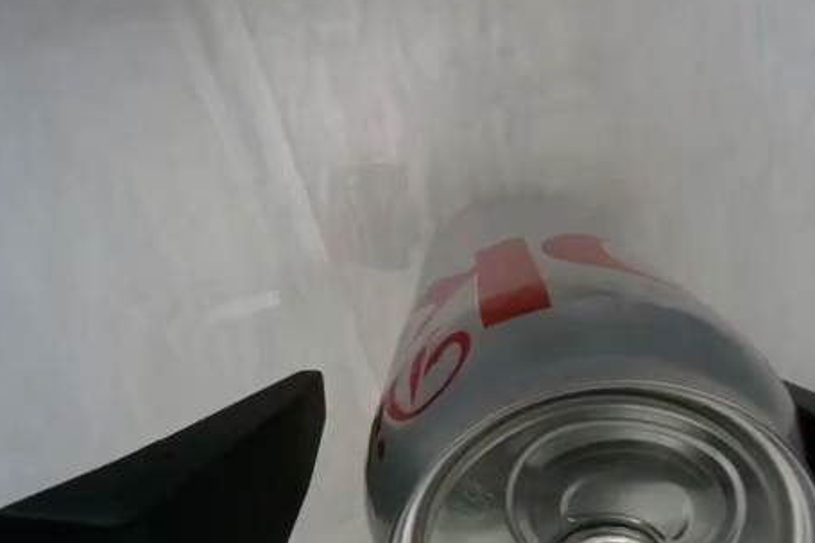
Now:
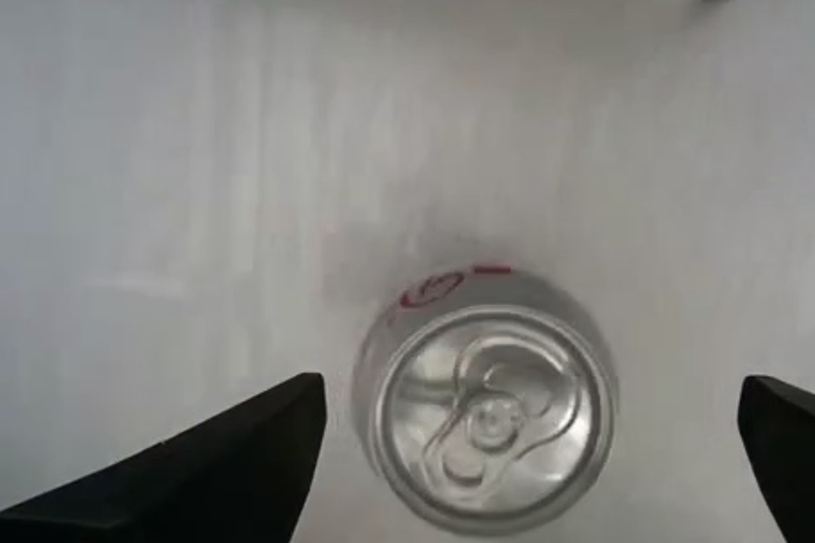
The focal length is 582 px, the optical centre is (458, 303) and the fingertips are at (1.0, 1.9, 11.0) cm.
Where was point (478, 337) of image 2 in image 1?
[528, 443]
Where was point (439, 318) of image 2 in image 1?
[447, 450]
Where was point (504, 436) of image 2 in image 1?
out of view
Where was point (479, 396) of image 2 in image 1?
out of view
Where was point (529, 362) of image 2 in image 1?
[638, 453]
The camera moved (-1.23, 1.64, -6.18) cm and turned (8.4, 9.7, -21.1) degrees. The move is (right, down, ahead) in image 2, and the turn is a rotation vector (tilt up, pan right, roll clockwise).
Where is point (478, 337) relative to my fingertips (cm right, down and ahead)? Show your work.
Match in image 1: (528, 443)
Lens distortion: small
Corrected for the turn = (528, 443) rotated by (-8.4, -9.7, 21.1) degrees = (358, 534)
Shift in y = 534 - 337 = 197 px
Pixels from centre = 534 - 303 = 231 px
Depth = (focal length · move down - pixels from centre · move ahead) / shift = (582 · 1.64 - 231 · (-6.18)) / 197 = (954.48 - (-1427.58)) / 197 = 2382.06 / 197 = 12.1 cm
Right of the camera = (x - centre x) · depth / focal length = (478 - 458) · 12.1 / 582 = 0.4 cm
Down from the camera = (y - centre y) · depth / focal length = (337 - 303) · 12.1 / 582 = 0.7 cm
From the fingertips = (right, down, depth) - fingertips = (0.4, 0.7, 12.1) - (1.0, 1.9, 11.0) = (-0.6, -1.2, 1.1) cm
Is that point where the fingertips would close? maybe
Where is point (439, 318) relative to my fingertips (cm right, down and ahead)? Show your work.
Match in image 1: (447, 450)
Lens distortion: small
Corrected for the turn = (447, 450) rotated by (-8.4, -9.7, 21.1) degrees = (273, 514)
Shift in y = 514 - 318 = 196 px
Pixels from centre = 514 - 303 = 211 px
Depth = (focal length · move down - pixels from centre · move ahead) / shift = (582 · 1.64 - 211 · (-6.18)) / 196 = (954.48 - (-1303.98)) / 196 = 2258.46 / 196 = 11.5 cm
Right of the camera = (x - centre x) · depth / focal length = (439 - 458) · 11.5 / 582 = -0.4 cm
Down from the camera = (y - centre y) · depth / focal length = (318 - 303) · 11.5 / 582 = 0.3 cm
From the fingertips = (right, down, depth) - fingertips = (-0.4, 0.3, 11.5) - (1.0, 1.9, 11.0) = (-1.4, -1.6, 0.5) cm
Is that point where the fingertips would close? maybe
